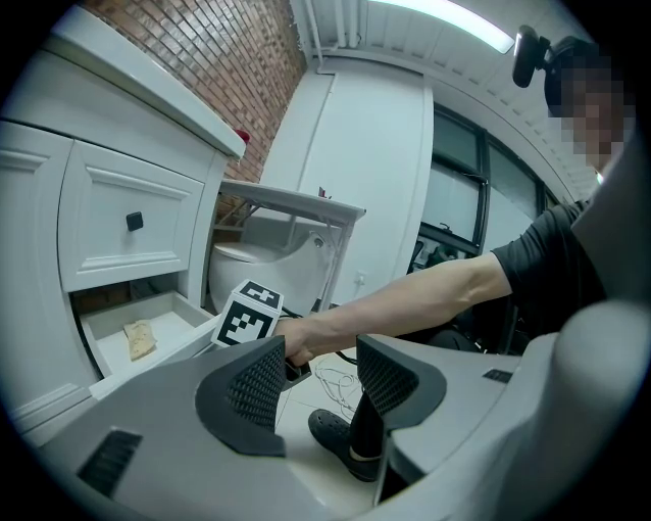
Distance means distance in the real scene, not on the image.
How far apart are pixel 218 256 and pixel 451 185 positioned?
8.009 ft

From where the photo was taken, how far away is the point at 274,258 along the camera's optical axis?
2.288 feet

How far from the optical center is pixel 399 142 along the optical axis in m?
1.089

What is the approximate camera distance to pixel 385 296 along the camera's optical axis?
0.214m

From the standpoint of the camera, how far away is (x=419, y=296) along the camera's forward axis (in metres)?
0.200

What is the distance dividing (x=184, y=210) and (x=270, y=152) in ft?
4.370

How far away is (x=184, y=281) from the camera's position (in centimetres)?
31.9

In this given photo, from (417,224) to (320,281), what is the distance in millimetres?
943

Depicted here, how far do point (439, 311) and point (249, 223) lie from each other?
1404mm

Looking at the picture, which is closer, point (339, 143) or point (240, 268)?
point (240, 268)

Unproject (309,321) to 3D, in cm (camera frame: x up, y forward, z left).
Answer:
(-8.5, 20.5, 2.2)

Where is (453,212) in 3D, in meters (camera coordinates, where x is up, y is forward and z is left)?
(0.580, 1.528, -1.571)

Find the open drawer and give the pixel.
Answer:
[110,350]

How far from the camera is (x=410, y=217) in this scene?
113.5 cm

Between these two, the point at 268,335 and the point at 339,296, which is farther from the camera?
the point at 339,296

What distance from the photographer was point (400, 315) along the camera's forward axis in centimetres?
19.7

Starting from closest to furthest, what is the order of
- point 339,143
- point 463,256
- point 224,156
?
point 224,156, point 339,143, point 463,256

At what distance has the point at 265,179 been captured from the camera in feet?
4.104
